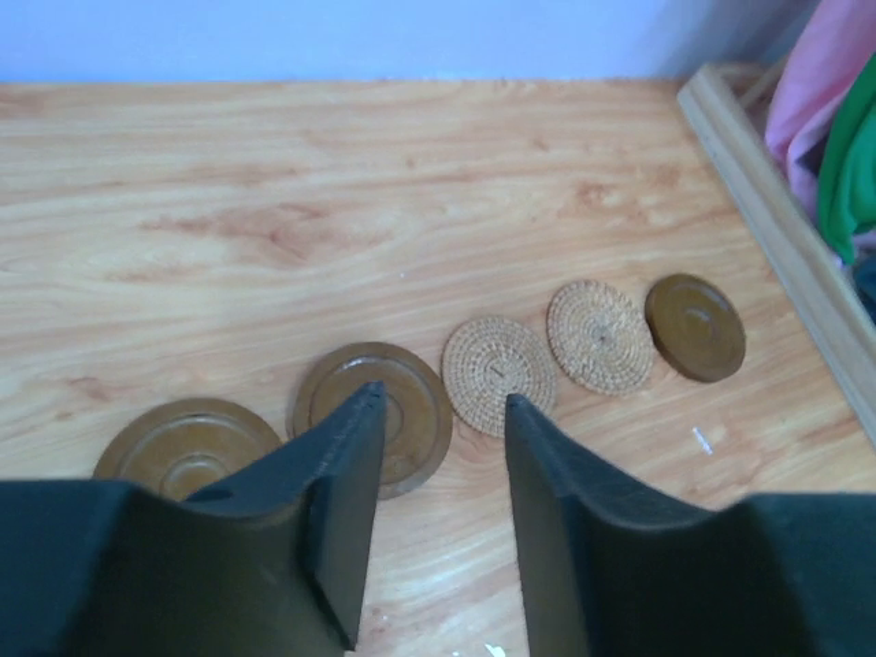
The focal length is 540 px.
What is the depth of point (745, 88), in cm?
64.3
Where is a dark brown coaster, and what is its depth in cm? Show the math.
Location: (698, 329)
Opposite edges: (670, 277), (721, 378)
Size in pixels = sqrt((721 - 670)^2 + (378 - 277)^2) = 113 px
True size: about 10.7 cm
Distance from the camera = focal length * true size / size in pixels = 540 * 10.7 / 113 = 51.1 cm
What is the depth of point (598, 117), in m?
0.590
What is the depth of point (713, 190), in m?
0.611
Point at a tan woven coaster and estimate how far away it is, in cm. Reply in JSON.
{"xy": [494, 359], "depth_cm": 42.0}
